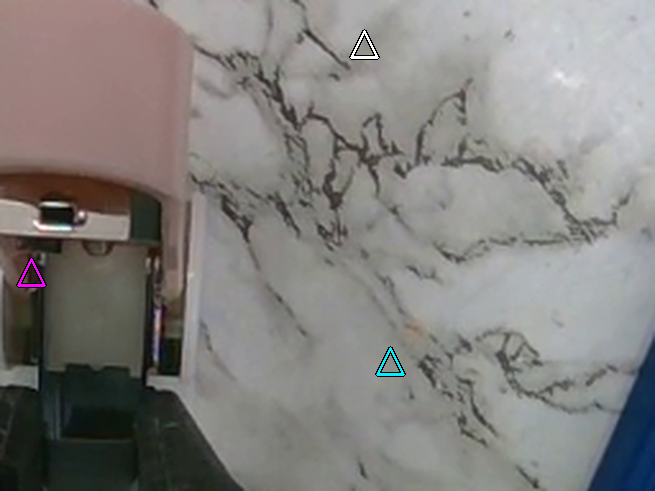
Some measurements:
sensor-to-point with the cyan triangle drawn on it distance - 17.1 cm.
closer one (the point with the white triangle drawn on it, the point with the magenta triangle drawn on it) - The point with the magenta triangle drawn on it.
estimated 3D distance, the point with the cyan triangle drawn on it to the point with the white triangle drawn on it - 4.8 cm.
